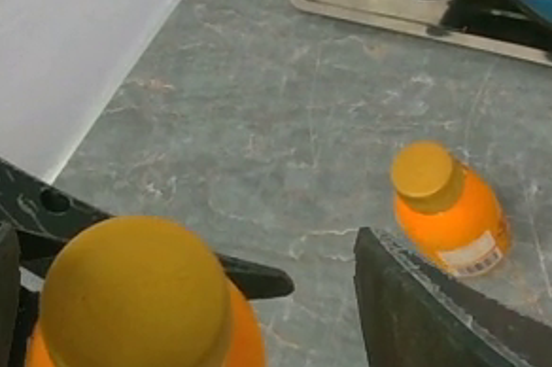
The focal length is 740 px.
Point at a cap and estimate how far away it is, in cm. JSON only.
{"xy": [135, 296], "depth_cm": 15.2}
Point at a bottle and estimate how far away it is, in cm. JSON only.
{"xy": [148, 362], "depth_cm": 14.7}
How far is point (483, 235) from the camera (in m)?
0.471
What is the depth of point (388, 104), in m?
0.624
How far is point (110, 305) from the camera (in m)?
0.151
